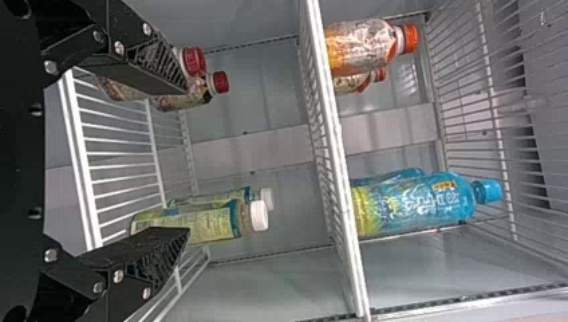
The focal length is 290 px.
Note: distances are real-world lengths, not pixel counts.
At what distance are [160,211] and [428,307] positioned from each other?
359mm

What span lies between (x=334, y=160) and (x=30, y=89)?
267 millimetres

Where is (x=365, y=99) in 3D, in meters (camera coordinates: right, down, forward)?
(0.174, -0.136, 0.663)

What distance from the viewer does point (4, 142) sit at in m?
0.073

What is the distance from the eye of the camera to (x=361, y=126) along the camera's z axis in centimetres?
64.2

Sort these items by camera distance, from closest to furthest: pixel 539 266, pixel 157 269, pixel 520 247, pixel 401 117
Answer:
1. pixel 157 269
2. pixel 539 266
3. pixel 520 247
4. pixel 401 117

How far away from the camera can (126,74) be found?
141 mm

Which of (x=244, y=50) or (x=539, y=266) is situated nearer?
(x=539, y=266)

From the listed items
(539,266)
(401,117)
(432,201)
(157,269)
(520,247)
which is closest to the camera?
(157,269)

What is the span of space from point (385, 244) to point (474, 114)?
32.4 centimetres

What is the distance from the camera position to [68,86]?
315 mm

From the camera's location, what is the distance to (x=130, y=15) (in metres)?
0.130

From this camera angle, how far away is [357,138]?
0.643 metres

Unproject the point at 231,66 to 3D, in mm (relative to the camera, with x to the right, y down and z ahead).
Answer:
(-129, -210, 653)

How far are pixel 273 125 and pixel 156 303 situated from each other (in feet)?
1.345

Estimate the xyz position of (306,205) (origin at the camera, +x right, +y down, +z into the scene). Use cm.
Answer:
(4.0, 10.5, 66.2)

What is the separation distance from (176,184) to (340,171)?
45.5 centimetres

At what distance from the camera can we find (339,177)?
12.47 inches

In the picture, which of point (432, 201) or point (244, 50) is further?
point (244, 50)

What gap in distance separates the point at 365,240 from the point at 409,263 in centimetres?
13.9

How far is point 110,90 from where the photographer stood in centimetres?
36.5

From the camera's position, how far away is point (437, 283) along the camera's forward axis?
16.05 inches

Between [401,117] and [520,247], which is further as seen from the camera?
[401,117]
